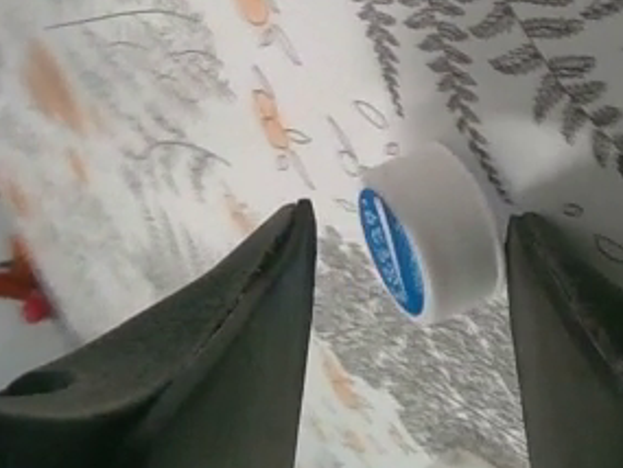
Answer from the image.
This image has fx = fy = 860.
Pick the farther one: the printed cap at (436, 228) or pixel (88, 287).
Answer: Pixel (88, 287).
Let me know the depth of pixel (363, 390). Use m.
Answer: Approximately 0.257 meters.
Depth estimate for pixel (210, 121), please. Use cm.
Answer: Approximately 24.8 centimeters.
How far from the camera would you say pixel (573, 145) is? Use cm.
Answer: Approximately 12.6 centimeters.
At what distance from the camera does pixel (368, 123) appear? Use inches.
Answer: Approximately 6.9 inches.
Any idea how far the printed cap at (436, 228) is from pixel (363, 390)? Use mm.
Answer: Approximately 117 millimeters.
